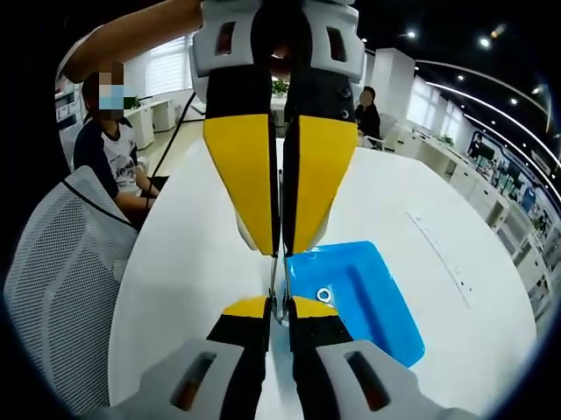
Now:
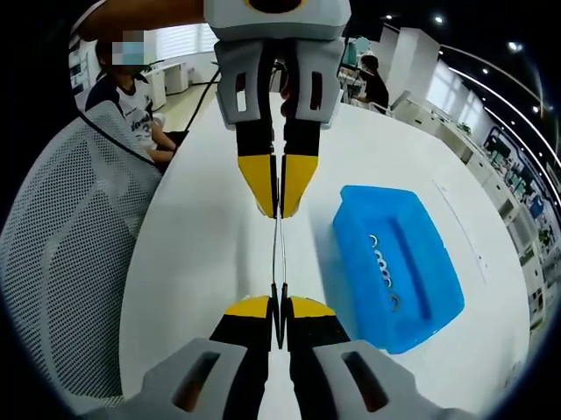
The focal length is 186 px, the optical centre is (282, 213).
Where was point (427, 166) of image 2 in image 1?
[401, 197]
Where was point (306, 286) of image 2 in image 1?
hidden
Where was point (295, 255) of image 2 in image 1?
hidden
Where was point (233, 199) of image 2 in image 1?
[196, 260]
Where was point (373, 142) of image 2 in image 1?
[342, 182]
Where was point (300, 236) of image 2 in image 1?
[252, 295]
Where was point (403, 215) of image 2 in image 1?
[362, 264]
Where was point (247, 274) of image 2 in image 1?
[205, 329]
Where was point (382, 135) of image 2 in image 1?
[353, 171]
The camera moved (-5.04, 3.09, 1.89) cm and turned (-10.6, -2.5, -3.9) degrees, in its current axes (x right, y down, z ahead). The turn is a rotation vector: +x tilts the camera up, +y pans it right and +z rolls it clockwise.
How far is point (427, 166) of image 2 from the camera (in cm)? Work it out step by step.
Same point in image 1: (401, 197)
Lens distortion: too large to triangulate
Estimated depth ~ 39.2 cm
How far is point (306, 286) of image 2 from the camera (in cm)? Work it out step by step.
Same point in image 1: hidden, so can't triangulate
Estimated depth ~ 16.5 cm
